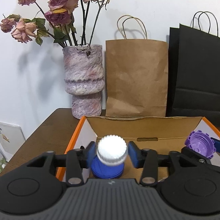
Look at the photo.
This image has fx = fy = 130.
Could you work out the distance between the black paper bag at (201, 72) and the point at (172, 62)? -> Looks like 99 millimetres.
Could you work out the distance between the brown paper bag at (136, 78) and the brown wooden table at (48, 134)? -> Looks like 319 millimetres.
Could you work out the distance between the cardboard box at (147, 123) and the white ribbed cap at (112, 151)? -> Looks like 189 millimetres.
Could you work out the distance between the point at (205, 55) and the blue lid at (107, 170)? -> Looks like 410 millimetres.
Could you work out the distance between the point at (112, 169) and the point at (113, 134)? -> Looks like 111 millimetres.
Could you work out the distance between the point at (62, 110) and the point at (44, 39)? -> Looks like 315 millimetres.
